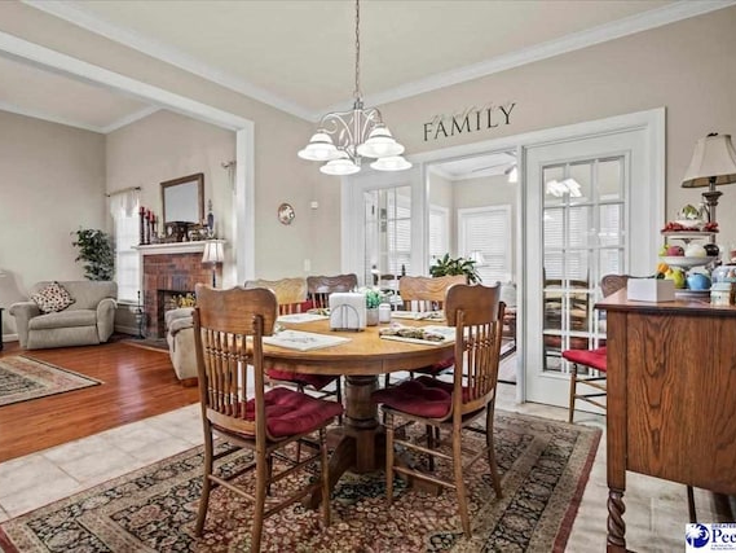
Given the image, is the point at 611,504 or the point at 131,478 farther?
the point at 131,478

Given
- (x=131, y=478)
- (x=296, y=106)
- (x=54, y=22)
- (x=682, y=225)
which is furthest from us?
(x=296, y=106)

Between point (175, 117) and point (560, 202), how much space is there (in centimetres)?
515

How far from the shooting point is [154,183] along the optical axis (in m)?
6.28

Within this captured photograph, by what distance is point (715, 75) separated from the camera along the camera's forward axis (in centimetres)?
277

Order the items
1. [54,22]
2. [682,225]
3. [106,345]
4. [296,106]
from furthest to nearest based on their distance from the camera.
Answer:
[106,345] > [296,106] > [54,22] > [682,225]

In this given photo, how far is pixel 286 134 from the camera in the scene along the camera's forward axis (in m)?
4.41

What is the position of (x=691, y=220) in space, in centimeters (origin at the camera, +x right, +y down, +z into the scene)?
(124, -21, 167)

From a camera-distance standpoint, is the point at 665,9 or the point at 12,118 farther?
the point at 12,118

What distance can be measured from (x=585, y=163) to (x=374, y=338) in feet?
7.83

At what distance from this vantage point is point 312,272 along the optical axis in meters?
4.76

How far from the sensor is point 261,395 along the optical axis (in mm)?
1537

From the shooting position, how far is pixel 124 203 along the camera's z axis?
6666mm

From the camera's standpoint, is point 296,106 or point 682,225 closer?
point 682,225

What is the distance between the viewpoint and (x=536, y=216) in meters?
3.47

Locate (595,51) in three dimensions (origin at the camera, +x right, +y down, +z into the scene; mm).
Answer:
(1660, -1643, 3164)

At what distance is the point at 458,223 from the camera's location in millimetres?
8387

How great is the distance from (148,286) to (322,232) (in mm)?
3270

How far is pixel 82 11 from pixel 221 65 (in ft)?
3.39

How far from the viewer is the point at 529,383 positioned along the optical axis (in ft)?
11.5

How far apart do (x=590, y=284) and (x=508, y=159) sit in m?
3.96

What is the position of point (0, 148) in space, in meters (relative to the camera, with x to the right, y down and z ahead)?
(-5.19, -1.81, 5.93)

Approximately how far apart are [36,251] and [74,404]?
419 cm
